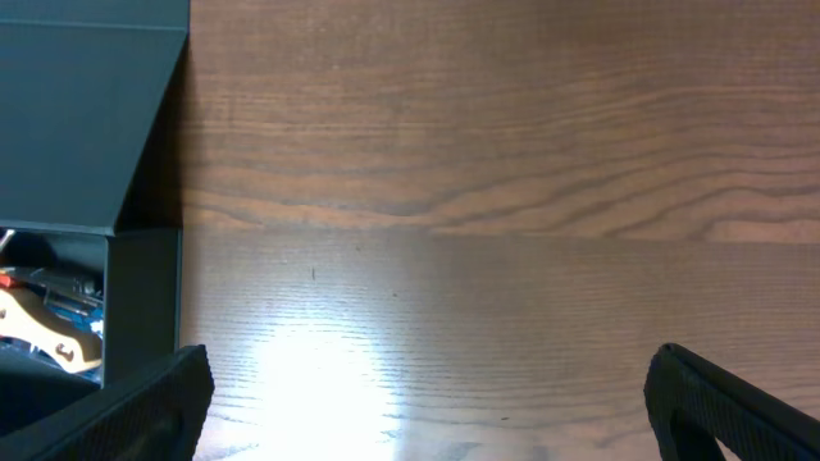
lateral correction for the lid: Left.
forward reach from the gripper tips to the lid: 29.7 cm.
